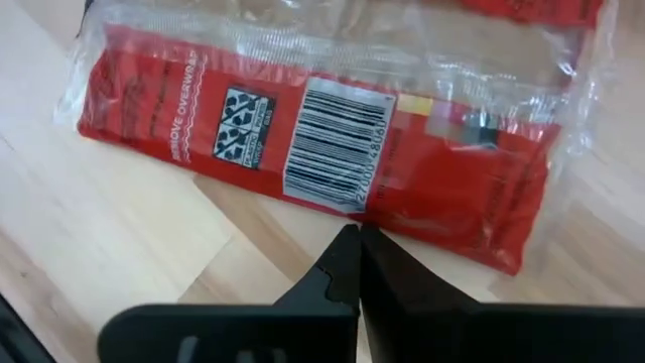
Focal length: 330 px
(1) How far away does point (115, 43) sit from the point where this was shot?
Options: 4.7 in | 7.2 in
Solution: 4.7 in
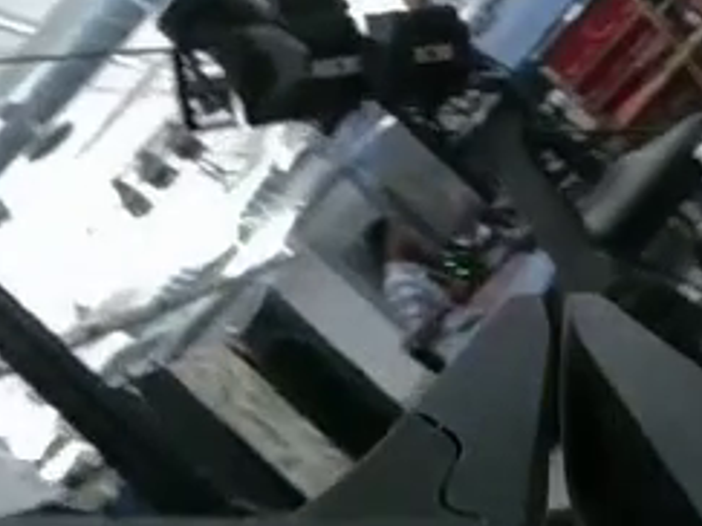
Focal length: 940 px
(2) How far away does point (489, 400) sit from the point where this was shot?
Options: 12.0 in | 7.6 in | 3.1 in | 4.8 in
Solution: 3.1 in
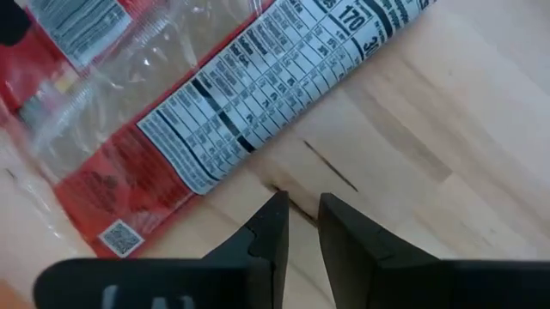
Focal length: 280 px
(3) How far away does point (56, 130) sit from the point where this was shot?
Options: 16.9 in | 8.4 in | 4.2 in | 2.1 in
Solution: 4.2 in
